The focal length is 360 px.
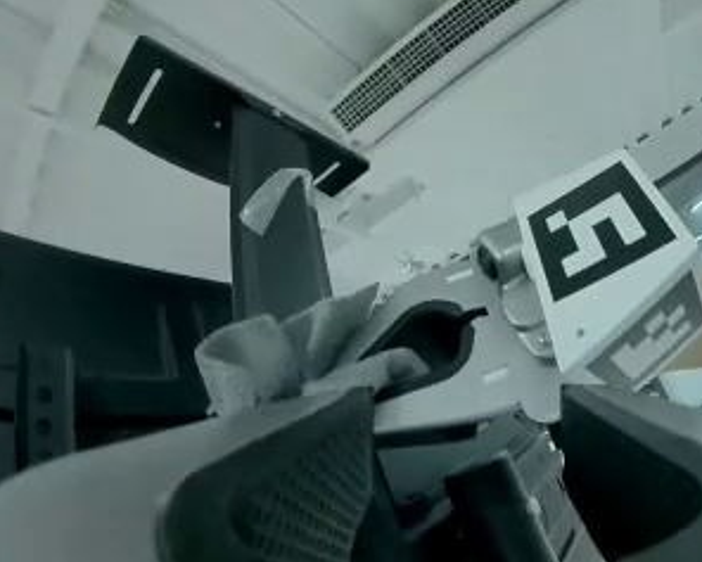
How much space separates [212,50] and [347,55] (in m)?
0.543

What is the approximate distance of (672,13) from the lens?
1030mm

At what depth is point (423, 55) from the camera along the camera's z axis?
1.112 m

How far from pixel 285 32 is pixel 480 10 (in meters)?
0.743

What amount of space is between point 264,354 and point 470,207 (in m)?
2.910

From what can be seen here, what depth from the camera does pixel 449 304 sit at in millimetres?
186

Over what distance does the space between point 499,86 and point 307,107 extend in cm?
88.1

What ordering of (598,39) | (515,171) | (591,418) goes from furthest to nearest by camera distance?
(515,171) > (598,39) > (591,418)

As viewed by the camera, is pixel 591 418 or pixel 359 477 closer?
pixel 591 418

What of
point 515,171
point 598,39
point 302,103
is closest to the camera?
point 598,39

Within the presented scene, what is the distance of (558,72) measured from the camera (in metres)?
1.196

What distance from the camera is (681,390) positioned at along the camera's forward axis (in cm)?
235.7

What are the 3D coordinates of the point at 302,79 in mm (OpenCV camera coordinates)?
(-250, -848, 1440)

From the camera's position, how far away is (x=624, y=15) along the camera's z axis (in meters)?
0.909

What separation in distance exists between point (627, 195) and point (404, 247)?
2870 mm

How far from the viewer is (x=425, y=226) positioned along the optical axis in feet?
9.484

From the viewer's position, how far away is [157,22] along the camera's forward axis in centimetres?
109.2

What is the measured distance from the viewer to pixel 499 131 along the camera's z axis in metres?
1.522

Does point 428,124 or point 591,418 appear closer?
point 591,418

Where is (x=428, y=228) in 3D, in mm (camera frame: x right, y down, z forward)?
(634, -435, 2958)

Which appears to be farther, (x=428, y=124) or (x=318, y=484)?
(x=428, y=124)

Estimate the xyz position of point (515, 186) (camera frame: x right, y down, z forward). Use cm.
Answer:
(133.4, -77.4, 265.6)
